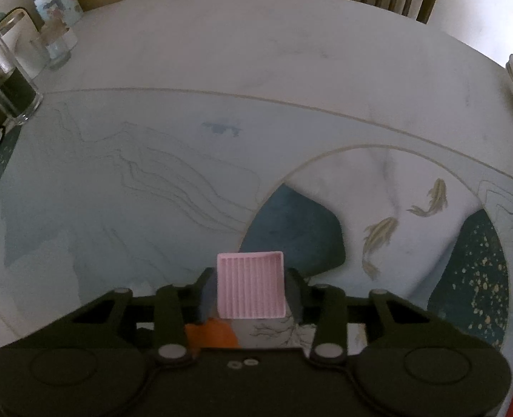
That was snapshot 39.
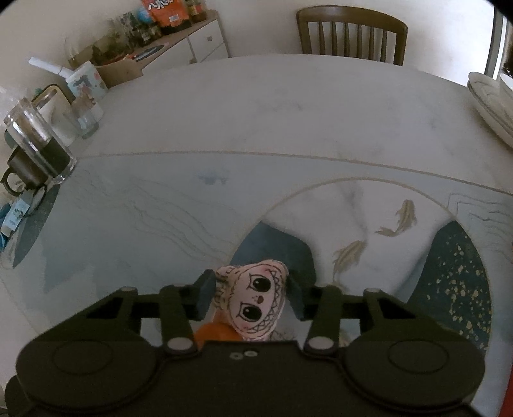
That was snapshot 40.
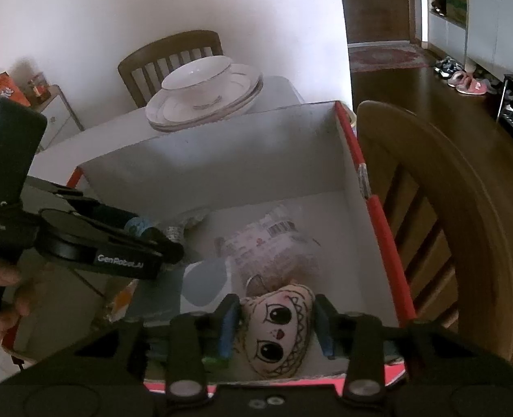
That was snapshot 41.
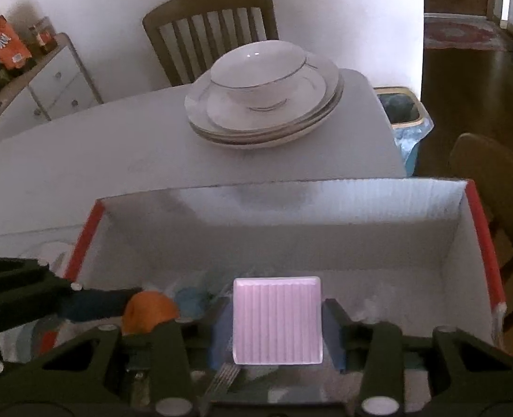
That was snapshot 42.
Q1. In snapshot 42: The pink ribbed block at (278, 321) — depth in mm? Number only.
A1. 142

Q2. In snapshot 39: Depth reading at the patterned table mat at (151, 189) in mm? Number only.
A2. 205

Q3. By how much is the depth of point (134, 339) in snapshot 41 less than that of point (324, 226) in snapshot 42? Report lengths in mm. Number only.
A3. 177

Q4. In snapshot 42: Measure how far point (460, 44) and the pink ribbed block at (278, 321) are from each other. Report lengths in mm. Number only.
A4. 2535

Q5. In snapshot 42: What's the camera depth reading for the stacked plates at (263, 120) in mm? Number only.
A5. 412

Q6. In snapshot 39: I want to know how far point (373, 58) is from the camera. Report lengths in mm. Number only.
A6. 259

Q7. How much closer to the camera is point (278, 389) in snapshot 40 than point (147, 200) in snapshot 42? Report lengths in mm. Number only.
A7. 218

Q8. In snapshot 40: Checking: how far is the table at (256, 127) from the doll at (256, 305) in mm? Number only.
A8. 225

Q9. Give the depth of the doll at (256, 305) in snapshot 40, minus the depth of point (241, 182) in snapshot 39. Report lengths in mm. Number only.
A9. -73

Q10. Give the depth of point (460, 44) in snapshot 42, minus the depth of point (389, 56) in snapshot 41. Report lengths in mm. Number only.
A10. -333

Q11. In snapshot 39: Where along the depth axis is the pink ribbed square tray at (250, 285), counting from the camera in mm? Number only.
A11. 142

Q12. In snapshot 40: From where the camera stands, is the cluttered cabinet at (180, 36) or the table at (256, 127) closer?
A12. table

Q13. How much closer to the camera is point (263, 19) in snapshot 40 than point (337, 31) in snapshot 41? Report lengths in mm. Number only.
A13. 279

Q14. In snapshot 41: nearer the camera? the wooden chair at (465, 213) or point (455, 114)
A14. wooden chair at (465, 213)

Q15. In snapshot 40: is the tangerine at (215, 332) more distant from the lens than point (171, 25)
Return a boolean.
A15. False

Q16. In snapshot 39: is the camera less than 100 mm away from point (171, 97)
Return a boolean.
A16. False

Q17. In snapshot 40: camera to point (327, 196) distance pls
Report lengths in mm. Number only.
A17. 212

